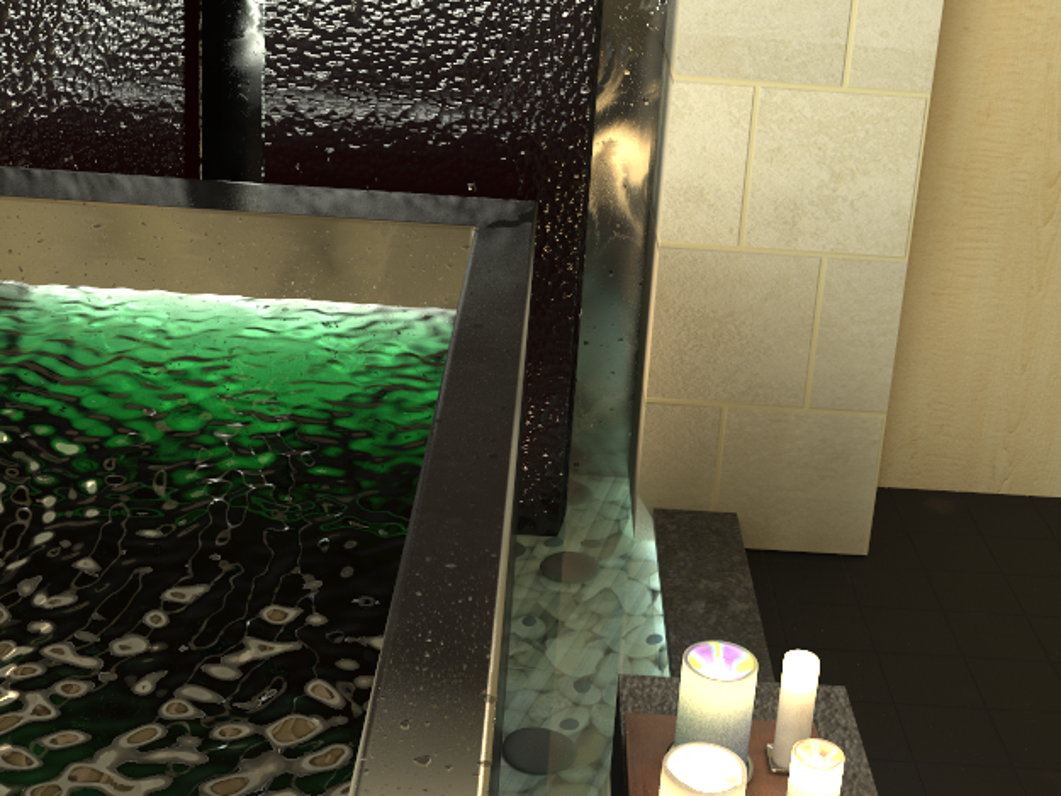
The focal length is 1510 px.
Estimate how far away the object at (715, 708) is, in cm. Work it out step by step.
Opposite edges: (756, 658), (746, 777)
Actual size ≈ 14.8 cm
Size in pixels = √((756 − 746)² + (777 − 658)²) = 119 px
Depth = focal length × actual size ÷ size in pixels = 1510 × 14.8 ÷ 119 = 187.8 cm
